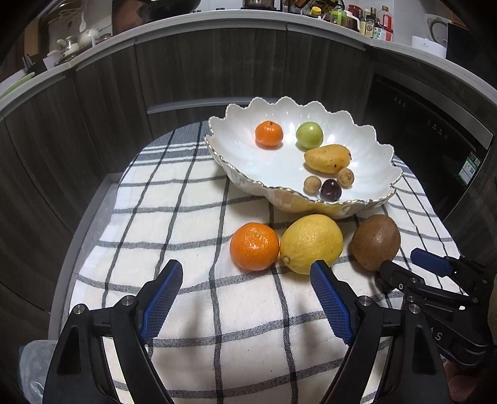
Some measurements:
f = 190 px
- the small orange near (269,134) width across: 2in.
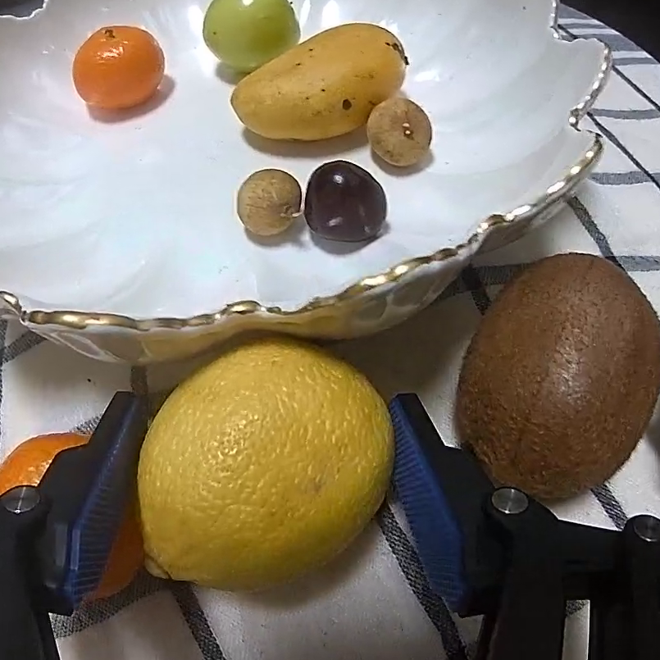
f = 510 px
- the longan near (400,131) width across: 1in.
